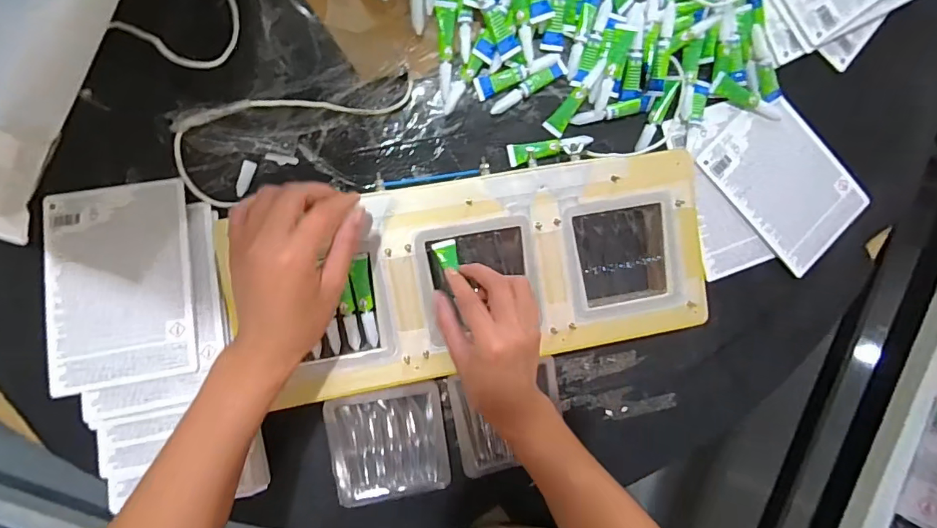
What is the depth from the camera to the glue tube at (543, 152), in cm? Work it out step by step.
Edge pixels: (507, 155), (593, 140)
Real span parallel to the image plane ≈ 8.3 cm
Span in pixels = √((593 - 507)² + (155 - 140)²) = 87 px
Focal length ≈ 480 px
Depth = focal length × real span / span in pixels = 480 × 8.3 / 87 = 45.8 cm
